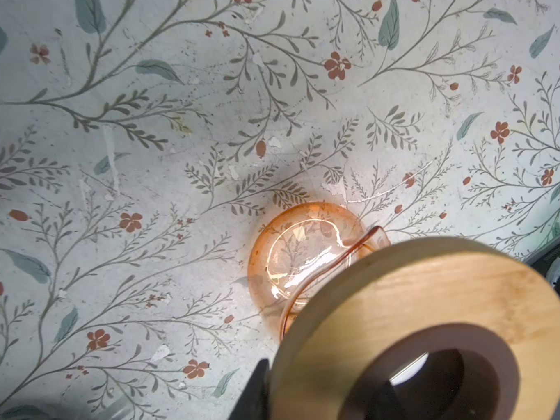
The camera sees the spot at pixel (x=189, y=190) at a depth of 0.209 meters.
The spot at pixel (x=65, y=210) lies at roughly 0.202 meters from the camera.
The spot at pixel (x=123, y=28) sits 0.185 meters from the camera.
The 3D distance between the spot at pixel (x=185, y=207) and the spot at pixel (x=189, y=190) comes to 0.012 meters.
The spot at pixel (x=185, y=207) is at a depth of 0.211 meters.
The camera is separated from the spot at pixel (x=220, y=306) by 0.229 meters.
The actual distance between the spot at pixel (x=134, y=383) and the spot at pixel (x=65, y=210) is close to 0.134 meters.
